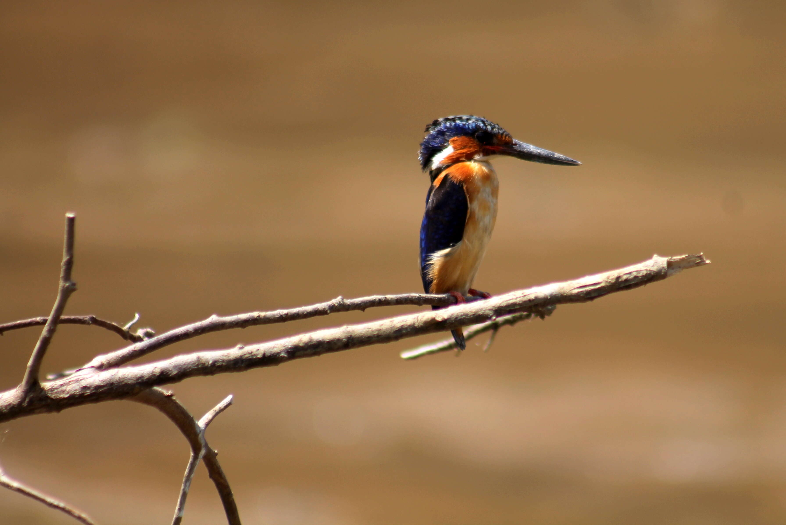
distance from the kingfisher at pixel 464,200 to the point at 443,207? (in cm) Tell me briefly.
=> ~1.0 centimeters
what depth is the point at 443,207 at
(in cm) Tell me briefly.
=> The camera is 44.0 centimeters from the point at 443,207.
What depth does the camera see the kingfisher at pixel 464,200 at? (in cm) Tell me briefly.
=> I'd say 43.8 centimeters.
